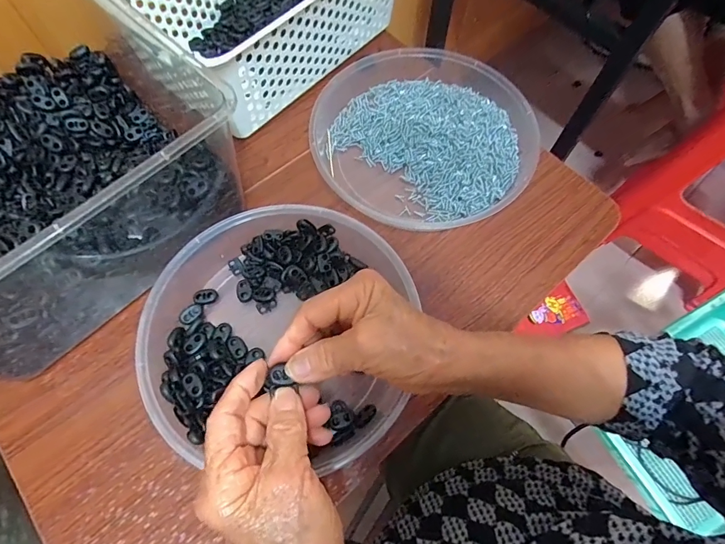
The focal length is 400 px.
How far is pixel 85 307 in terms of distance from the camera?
0.336 metres

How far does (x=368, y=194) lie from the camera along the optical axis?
0.431 m

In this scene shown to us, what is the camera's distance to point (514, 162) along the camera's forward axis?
1.429 ft

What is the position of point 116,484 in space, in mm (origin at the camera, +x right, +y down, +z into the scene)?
(-197, 169, 323)

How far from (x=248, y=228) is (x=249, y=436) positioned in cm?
22.1

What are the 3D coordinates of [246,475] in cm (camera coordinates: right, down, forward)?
(-6.1, 10.7, 21.2)

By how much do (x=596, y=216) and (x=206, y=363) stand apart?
0.413 meters

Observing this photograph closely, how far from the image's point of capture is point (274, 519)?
20.4cm

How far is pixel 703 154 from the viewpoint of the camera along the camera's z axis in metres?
0.923

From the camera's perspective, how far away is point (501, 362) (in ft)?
0.810

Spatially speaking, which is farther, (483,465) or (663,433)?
(483,465)

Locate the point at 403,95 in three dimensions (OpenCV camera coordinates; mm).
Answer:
(50, -213, 486)

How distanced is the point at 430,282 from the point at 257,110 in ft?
0.878

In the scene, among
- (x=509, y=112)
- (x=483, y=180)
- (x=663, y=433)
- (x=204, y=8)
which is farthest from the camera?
(x=204, y=8)

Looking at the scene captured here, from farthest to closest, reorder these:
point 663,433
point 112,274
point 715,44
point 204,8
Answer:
point 715,44, point 204,8, point 112,274, point 663,433

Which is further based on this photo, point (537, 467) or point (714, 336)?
point (714, 336)

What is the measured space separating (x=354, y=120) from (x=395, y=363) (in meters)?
0.333

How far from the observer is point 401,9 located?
3.047 ft

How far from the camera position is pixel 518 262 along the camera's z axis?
0.404 meters

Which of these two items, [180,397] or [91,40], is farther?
[91,40]

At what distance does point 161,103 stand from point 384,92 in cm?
26.2

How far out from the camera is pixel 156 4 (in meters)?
0.483

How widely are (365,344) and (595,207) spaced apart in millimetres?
337
